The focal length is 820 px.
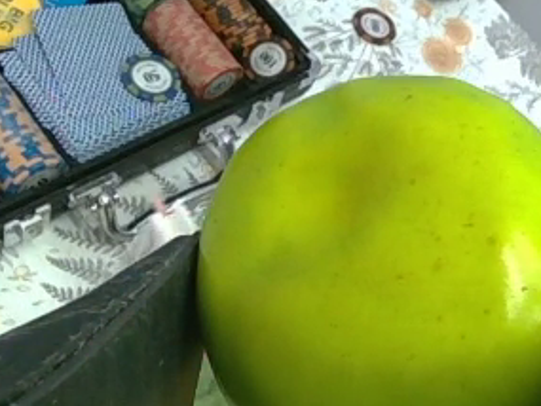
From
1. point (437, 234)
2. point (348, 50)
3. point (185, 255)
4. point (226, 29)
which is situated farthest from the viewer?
point (348, 50)

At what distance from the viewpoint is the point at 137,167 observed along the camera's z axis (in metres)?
0.546

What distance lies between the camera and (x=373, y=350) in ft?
0.368

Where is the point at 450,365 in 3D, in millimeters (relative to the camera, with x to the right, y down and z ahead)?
(25, 22, 111)

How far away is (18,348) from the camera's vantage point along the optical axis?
99 millimetres

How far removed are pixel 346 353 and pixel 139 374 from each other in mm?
28

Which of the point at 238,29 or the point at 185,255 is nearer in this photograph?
the point at 185,255

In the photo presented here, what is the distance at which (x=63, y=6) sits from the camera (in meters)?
0.599

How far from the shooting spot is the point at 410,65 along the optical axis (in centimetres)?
69.5

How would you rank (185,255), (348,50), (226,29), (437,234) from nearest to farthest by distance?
(437,234)
(185,255)
(226,29)
(348,50)

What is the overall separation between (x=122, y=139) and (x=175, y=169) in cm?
4.6

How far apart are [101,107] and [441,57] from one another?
310mm

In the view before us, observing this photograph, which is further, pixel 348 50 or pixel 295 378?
pixel 348 50

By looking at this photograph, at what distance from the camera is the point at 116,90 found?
1.845ft

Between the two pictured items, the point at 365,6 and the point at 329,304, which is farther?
the point at 365,6

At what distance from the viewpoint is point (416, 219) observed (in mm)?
114

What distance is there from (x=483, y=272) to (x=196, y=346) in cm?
5.3

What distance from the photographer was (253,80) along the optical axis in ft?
2.038

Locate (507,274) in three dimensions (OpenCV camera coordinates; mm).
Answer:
(33, 10, 111)

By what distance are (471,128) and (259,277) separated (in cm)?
3.9

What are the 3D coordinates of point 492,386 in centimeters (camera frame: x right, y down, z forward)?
(3.1, 2.6, 11.2)

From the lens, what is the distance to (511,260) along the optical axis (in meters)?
0.111

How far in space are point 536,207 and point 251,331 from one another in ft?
0.149
